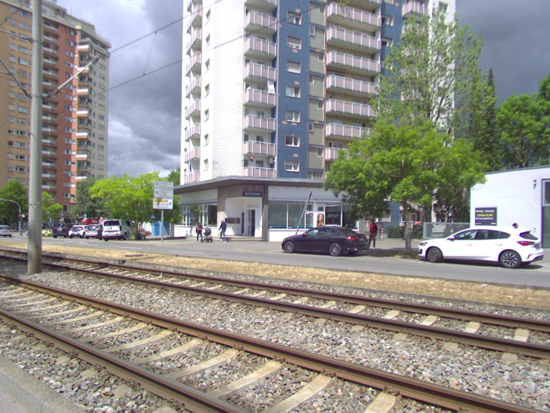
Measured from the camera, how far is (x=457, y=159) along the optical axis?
55.6 feet

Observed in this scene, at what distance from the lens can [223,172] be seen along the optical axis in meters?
42.2

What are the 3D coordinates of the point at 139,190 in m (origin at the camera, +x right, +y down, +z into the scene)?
(-11.77, -1.35, 32.97)

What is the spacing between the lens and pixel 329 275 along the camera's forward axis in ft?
36.5

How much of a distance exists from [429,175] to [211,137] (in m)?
29.6

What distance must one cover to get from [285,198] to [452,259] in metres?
17.1

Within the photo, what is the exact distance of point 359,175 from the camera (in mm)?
18009

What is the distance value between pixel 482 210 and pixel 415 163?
13635 millimetres

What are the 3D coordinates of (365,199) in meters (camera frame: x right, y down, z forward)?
(4.81, -0.39, 21.28)

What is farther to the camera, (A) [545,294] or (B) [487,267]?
(B) [487,267]

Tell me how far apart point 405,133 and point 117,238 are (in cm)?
2709

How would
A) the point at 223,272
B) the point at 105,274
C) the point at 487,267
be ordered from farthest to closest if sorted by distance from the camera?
the point at 487,267 → the point at 105,274 → the point at 223,272

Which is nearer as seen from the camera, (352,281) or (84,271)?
(352,281)

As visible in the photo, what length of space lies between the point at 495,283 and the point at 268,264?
7631 mm

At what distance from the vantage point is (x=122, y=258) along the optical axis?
1665 cm

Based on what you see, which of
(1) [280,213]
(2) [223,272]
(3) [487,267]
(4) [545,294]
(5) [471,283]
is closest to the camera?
(4) [545,294]

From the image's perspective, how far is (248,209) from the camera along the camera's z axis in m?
32.6

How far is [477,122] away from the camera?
33.5 meters

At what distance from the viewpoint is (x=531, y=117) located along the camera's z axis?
1678 inches

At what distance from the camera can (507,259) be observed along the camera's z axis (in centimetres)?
1469

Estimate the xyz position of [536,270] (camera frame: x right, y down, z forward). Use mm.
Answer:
(9220, 2198, 14428)

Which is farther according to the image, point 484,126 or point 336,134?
point 336,134

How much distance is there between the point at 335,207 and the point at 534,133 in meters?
22.6
